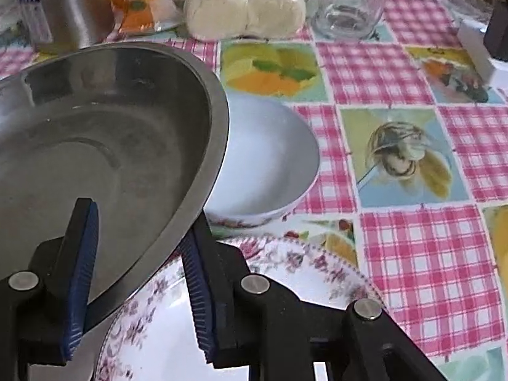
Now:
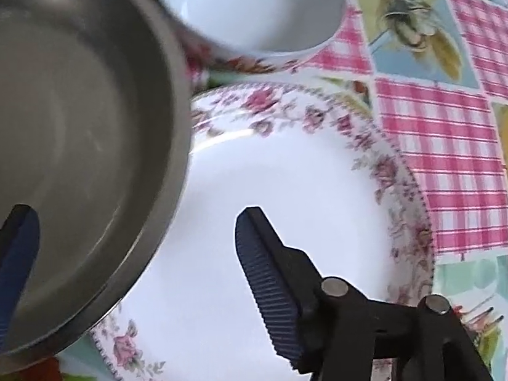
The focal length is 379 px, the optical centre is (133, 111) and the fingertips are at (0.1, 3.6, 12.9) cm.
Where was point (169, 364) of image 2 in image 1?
out of view
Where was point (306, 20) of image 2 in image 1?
[291, 175]
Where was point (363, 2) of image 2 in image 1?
[353, 142]
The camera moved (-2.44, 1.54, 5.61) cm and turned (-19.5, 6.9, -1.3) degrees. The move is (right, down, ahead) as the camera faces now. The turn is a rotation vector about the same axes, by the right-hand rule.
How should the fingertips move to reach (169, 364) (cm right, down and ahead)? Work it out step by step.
Match in image 1: out of view, so can't triangulate
Estimated depth ≈ 14.5 cm
Right of the camera ≈ 1.6 cm
Down from the camera ≈ 11.5 cm
Offset = (right, down, depth) - fingertips = (1.6, 11.5, 14.5) - (0.1, 3.6, 12.9) = (1.5, 7.9, 1.6) cm
Between the fingers? no
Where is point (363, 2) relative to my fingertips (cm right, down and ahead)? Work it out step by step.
Match in image 1: (353, 142)
Lens distortion: too large to triangulate
Estimated depth ≈ 25.6 cm
Right of the camera ≈ 18.6 cm
Down from the camera ≈ -8.8 cm
Offset = (right, down, depth) - fingertips = (18.6, -8.8, 25.6) - (0.1, 3.6, 12.9) = (18.5, -12.4, 12.7) cm
Between the fingers? no
